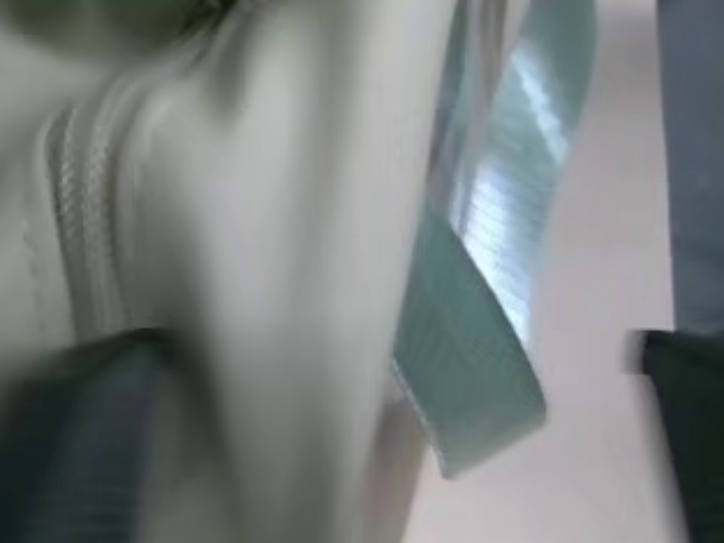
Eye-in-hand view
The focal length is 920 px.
Depth to the point at (x=355, y=313), please.
(A) 15.0 centimeters
(B) 9.2 centimeters
(C) 5.6 centimeters
(D) 3.4 centimeters
(B)
Work out how far the point at (x=181, y=123) is from the camera's viewpoint.
(A) 14.3 centimeters
(B) 4.9 centimeters
(C) 10.0 centimeters
(D) 6.9 centimeters
(C)
Distance of the point at (x=181, y=123) relative to the point at (x=172, y=407)?
3.1 centimeters
What's the depth to the point at (x=172, y=407)?
(A) 17.4 centimeters
(B) 9.5 centimeters
(B)
Is the point at (x=128, y=88) at less than 14 centimeters from the camera?
(A) Yes
(B) No
(A)
What's the distance from my viewpoint to the point at (x=313, y=287)?
(A) 2.4 centimeters
(B) 9.2 centimeters
(C) 4.7 centimeters
(B)
What's the depth of the point at (x=188, y=340) in this frame?
(A) 9.3 centimeters
(B) 18.4 centimeters
(A)
Along the viewing direction, how far away is the point at (x=299, y=5)?
(A) 11.0 centimeters
(B) 29.6 centimeters
(C) 18.0 centimeters
(D) 6.7 centimeters
(A)
